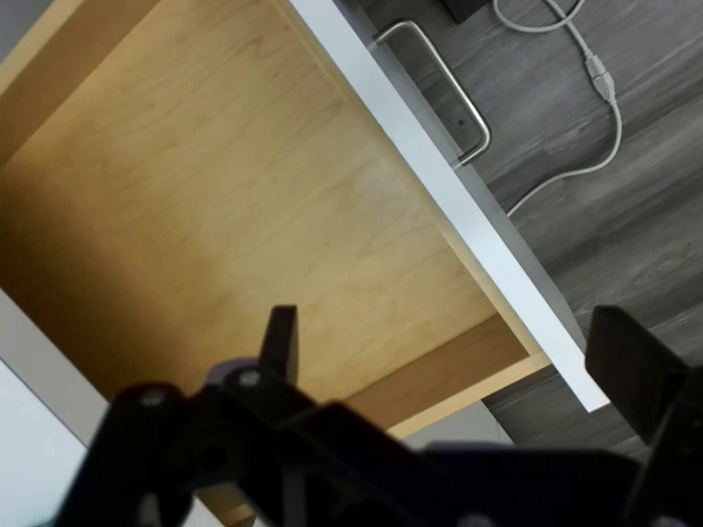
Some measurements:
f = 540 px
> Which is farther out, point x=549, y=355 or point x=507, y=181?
point x=507, y=181
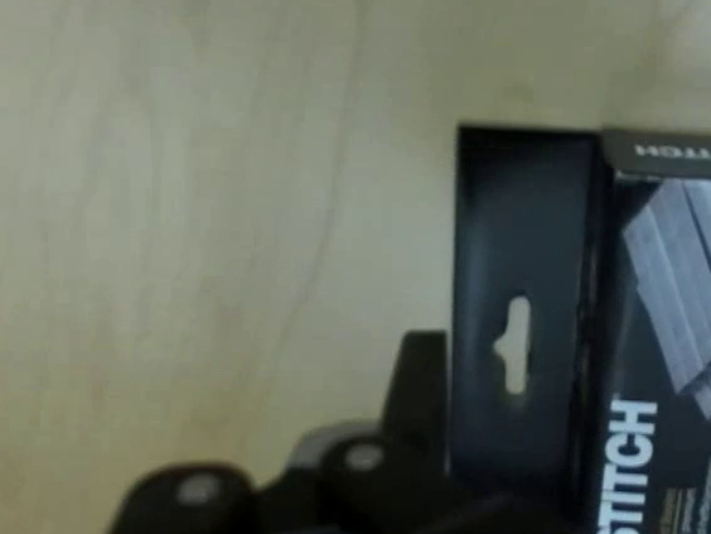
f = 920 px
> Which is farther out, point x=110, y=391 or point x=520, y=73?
point x=110, y=391
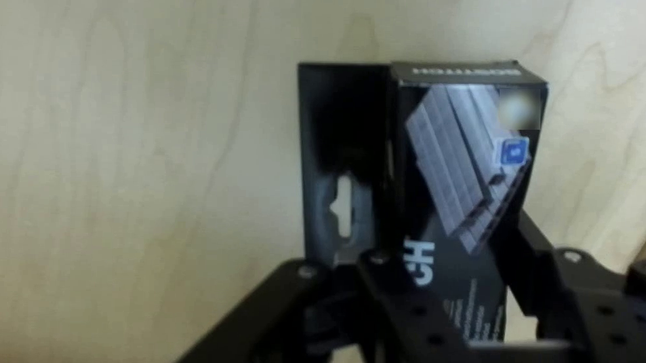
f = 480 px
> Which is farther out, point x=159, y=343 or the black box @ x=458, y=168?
point x=159, y=343
